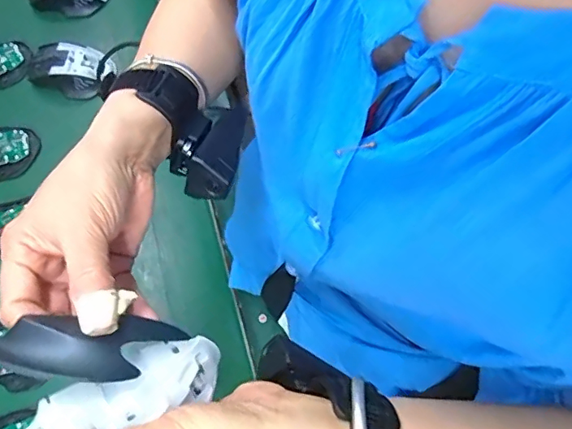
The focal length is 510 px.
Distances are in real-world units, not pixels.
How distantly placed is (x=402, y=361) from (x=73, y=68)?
50.7cm

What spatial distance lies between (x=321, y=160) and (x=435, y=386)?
0.639ft

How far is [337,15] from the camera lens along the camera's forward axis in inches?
8.17

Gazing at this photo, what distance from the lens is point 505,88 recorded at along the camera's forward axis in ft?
0.58

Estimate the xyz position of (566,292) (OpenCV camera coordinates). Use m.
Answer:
(0.091, 0.025, 0.190)

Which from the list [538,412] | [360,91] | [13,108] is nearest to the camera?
[360,91]

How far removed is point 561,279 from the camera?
0.622 feet

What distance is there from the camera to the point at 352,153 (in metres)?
0.22

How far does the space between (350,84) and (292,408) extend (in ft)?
0.52

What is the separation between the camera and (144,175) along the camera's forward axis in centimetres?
29.3

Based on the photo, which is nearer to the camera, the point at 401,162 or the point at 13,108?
the point at 401,162

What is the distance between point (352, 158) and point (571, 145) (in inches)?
3.14

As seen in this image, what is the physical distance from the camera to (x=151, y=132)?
30.1 centimetres

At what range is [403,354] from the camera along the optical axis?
14.17 inches

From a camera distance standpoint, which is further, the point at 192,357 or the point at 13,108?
the point at 13,108

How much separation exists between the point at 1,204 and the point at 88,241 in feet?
1.32

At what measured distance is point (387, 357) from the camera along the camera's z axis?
0.36 metres

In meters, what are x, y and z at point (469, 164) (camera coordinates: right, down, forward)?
(0.063, -0.018, 0.194)

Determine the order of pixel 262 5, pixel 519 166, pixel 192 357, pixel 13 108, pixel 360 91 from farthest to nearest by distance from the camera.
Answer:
1. pixel 13 108
2. pixel 192 357
3. pixel 262 5
4. pixel 360 91
5. pixel 519 166

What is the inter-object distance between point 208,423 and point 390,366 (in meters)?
0.16

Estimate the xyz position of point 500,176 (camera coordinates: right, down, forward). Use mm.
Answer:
(71, -14, 187)

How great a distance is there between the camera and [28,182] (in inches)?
22.74

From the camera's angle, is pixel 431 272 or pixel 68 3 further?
pixel 68 3
